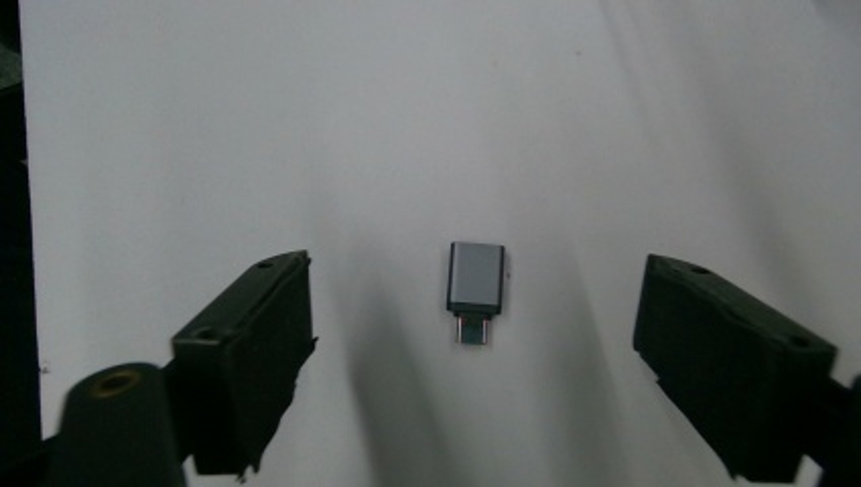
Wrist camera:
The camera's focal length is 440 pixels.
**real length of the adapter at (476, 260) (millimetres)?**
27 millimetres

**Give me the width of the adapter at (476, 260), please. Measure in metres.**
0.014 metres

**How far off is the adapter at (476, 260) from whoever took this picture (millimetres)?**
118 millimetres

